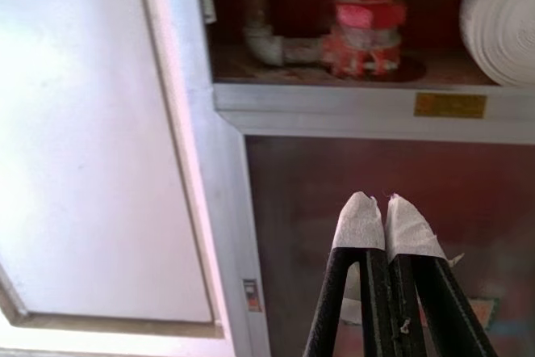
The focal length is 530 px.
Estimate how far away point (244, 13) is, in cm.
70.7
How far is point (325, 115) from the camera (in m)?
0.705
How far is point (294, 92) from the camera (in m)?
0.686
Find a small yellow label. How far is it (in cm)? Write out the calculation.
Pixel: (434, 102)
Endpoints: (415, 104), (484, 106)
Size in pixels = sqrt((484 - 415)^2 + (106 - 104)^2) = 69 px
Real size: about 9.0 cm
Distance = focal length * real size / size in pixels = 530 * 9.0 / 69 = 69.1 cm
